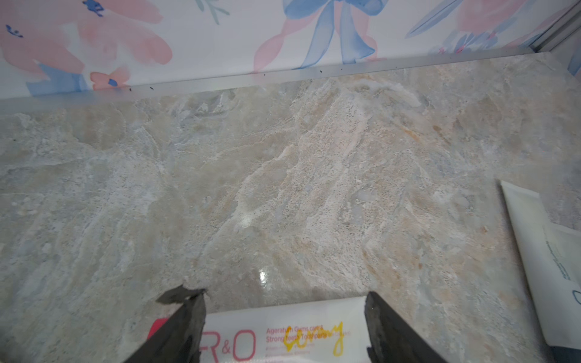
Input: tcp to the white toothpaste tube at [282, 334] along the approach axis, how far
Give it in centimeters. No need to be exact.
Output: Approx. 2 centimeters.
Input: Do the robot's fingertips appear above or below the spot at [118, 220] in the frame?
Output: Below.
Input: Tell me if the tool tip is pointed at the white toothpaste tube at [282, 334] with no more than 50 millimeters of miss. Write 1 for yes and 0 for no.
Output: 0
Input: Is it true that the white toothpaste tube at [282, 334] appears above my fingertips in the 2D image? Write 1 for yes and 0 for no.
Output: 0.
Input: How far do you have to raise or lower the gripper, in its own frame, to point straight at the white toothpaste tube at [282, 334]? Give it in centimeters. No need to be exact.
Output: 7 centimeters down.
